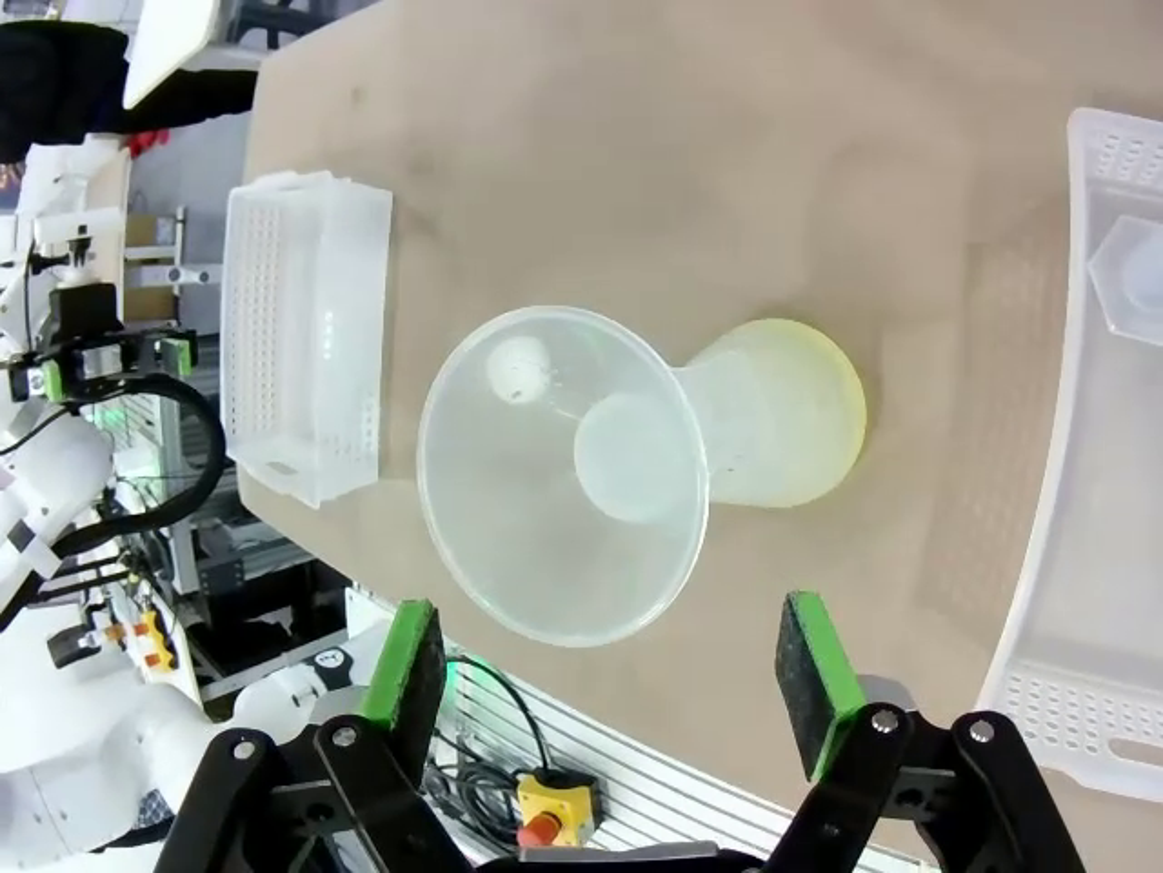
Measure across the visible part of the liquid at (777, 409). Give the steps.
True size ~ 10.4 cm
Edges: (752, 321), (804, 503)
Apparent size = sqrt((804 - 752)**2 + (503 - 321)**2) = 189 px
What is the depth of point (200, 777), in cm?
7.9
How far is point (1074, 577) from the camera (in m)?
0.277
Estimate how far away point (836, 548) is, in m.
0.358
